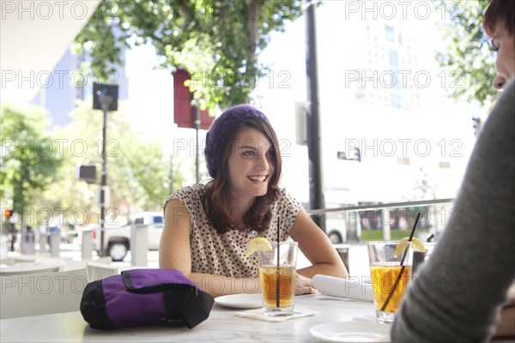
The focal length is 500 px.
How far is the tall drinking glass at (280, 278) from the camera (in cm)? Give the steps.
Edge pixels: (276, 241), (276, 315)
Actual span ≈ 18.7 cm
Apparent span = 315 − 241 = 74 px
Depth = focal length × actual span / apparent span = 500 × 18.7 / 74 = 126.4 cm
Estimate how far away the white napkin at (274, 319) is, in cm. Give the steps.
Edge pixels: (235, 315), (314, 315)
Actual span ≈ 19.2 cm
Apparent span = 314 − 235 = 79 px
Depth = focal length × actual span / apparent span = 500 × 19.2 / 79 = 121.5 cm
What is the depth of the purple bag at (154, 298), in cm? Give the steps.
Edge pixels: (79, 303), (214, 301)
Actual span ≈ 29.2 cm
Apparent span = √((214 − 79)² + (303 − 301)²) = 135 px
Depth = focal length × actual span / apparent span = 500 × 29.2 / 135 = 108.1 cm
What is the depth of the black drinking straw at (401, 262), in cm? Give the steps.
Edge pixels: (421, 213), (383, 311)
Actual span ≈ 23.5 cm
Apparent span = √((421 − 383)² + (311 − 213)²) = 105 px
Depth = focal length × actual span / apparent span = 500 × 23.5 / 105 = 111.9 cm
